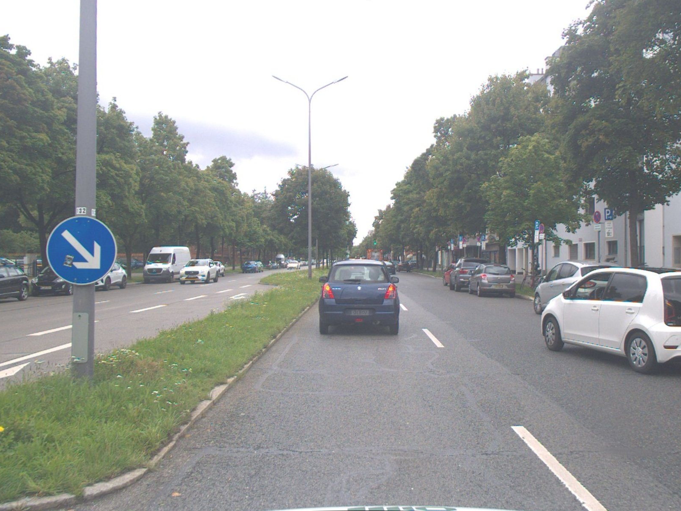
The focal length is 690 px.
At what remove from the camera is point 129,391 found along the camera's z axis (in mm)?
6196

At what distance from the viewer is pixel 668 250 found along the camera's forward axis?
3506 cm

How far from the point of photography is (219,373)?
8.30m

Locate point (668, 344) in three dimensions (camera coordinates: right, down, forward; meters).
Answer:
(4.42, 1.14, 9.10)

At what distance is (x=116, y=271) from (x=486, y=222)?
115 feet

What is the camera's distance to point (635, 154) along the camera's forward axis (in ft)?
63.7

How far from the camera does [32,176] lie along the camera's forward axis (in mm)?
30891

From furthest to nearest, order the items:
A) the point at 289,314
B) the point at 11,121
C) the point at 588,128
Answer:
the point at 11,121 > the point at 588,128 > the point at 289,314

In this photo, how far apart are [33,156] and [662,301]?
29831 mm

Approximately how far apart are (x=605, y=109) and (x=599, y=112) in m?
0.20

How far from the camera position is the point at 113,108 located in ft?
133

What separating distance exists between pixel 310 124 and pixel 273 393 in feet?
96.0

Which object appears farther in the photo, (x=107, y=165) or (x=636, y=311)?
(x=107, y=165)

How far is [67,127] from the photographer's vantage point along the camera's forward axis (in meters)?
37.5

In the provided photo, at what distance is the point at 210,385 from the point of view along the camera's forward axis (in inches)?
309

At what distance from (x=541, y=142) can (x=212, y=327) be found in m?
28.5

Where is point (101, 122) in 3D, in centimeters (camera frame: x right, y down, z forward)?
(-1338, -710, 3892)

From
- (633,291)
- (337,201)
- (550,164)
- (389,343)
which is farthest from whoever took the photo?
(337,201)

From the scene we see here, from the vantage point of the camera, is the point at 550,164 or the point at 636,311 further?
the point at 550,164

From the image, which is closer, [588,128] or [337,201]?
[588,128]

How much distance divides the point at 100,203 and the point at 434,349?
28.6 metres

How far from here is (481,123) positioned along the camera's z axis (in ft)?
127

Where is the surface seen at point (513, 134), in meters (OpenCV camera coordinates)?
(9.73, -6.48, 38.17)
